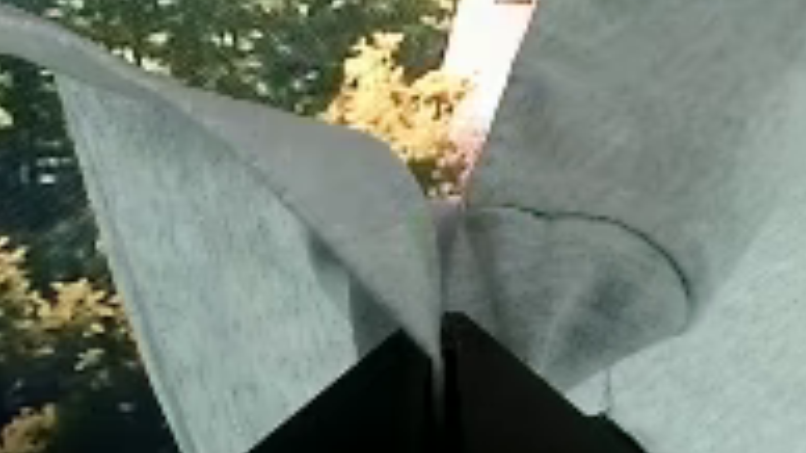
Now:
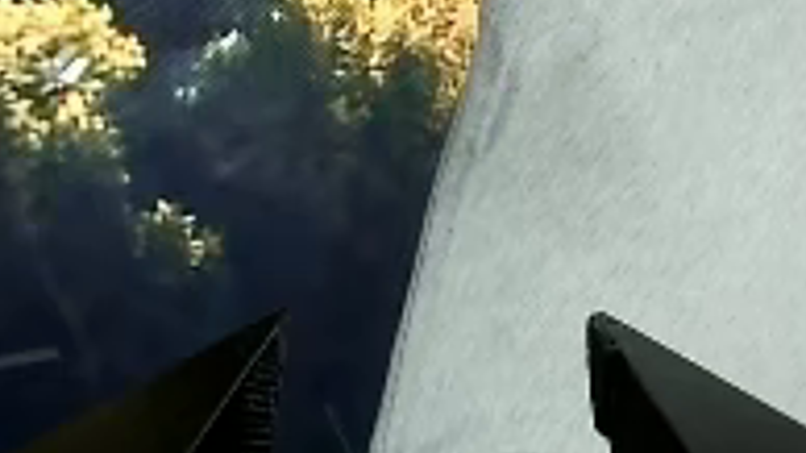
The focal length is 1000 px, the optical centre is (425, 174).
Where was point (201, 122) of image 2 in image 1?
out of view
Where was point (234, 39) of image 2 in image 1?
out of view
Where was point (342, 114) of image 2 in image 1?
out of view
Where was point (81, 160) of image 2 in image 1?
out of view
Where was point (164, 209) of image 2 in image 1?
out of view
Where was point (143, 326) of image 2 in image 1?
out of view
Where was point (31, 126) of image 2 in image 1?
out of view
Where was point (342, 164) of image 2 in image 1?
out of view
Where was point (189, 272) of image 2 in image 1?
out of view
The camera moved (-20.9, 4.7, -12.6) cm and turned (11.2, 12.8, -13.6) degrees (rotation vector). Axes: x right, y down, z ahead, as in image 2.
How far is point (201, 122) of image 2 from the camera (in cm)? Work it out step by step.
Match in image 1: out of view, so can't triangulate
Estimated depth: about 29.2 cm
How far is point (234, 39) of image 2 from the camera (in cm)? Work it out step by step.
Match in image 1: out of view, so can't triangulate
Estimated depth: about 28.6 cm
